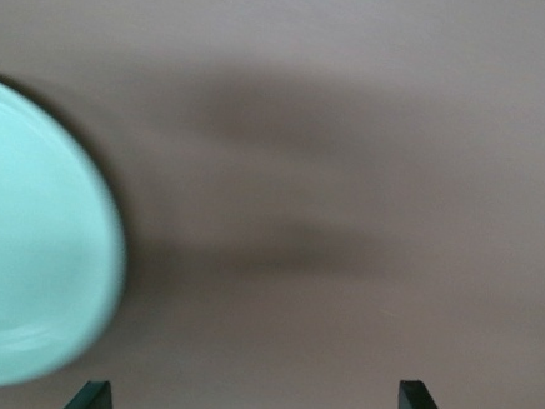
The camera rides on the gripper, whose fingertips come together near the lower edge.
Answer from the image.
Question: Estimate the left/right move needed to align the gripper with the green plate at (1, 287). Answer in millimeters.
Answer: Left: 167 mm

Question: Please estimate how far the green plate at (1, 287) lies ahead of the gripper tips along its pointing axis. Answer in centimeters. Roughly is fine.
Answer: 13 cm

